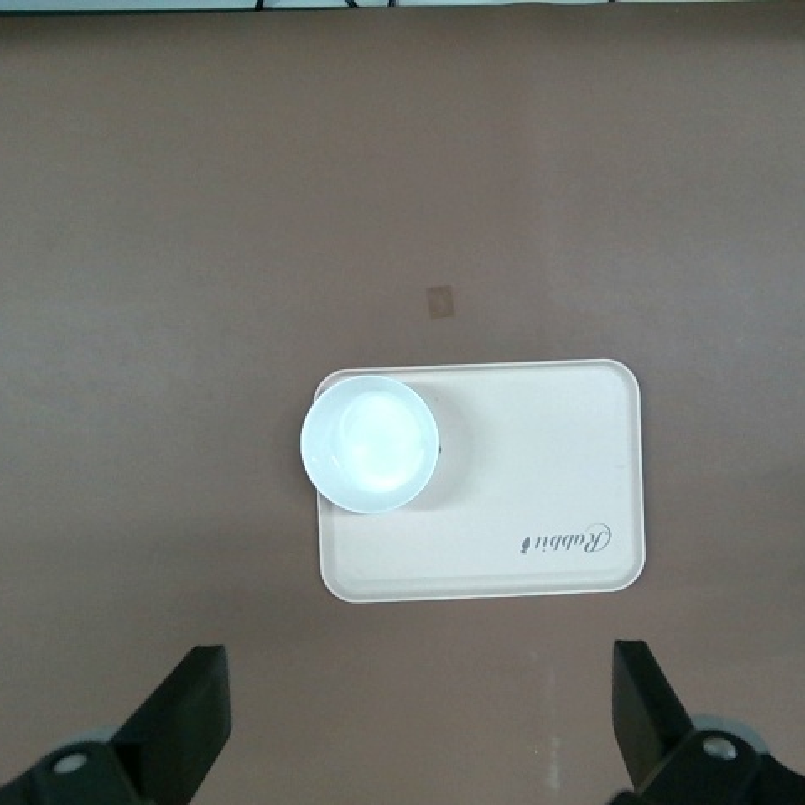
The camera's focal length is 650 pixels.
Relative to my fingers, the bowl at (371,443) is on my left.
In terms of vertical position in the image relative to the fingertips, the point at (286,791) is further down.
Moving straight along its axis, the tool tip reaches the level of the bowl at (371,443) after 0.434 m.
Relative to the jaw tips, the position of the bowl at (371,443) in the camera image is higher.
